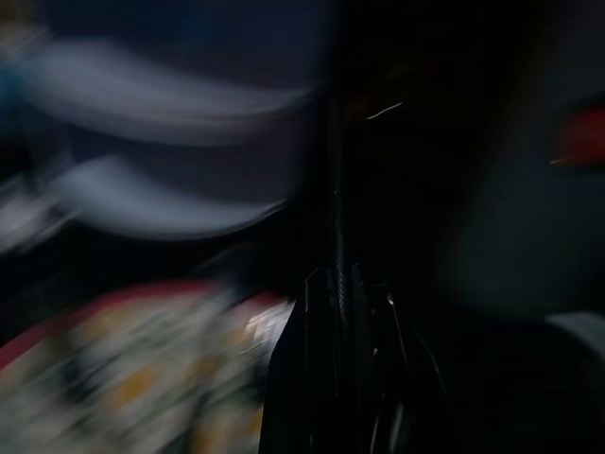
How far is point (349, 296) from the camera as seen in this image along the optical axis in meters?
0.09

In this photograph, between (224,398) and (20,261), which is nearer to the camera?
(224,398)

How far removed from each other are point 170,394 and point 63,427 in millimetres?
48

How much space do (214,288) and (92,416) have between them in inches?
3.72

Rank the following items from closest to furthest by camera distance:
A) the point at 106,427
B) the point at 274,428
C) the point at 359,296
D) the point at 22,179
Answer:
the point at 274,428, the point at 359,296, the point at 106,427, the point at 22,179

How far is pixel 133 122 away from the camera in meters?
0.24

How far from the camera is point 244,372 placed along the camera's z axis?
205mm

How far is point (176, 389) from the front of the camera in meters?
0.19

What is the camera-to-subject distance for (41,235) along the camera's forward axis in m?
0.27

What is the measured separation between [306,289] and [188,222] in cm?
20.4

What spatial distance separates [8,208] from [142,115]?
0.444 ft

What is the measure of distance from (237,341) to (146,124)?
0.475 ft

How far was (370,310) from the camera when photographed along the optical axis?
3.32 inches

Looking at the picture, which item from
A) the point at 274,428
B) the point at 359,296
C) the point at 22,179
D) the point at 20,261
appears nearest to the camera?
the point at 274,428

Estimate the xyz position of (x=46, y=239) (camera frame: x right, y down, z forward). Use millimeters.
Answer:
(-183, 11, 267)

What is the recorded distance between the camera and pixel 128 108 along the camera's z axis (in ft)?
0.76

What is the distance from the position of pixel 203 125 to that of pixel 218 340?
0.440 feet

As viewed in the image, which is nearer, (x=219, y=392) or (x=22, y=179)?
(x=219, y=392)

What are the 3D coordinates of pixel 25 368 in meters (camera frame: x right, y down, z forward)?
(-0.143, 0.074, 0.193)

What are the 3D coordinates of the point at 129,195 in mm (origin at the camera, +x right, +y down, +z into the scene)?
(-126, -20, 271)

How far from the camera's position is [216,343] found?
215 millimetres

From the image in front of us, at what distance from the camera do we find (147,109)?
0.23 metres
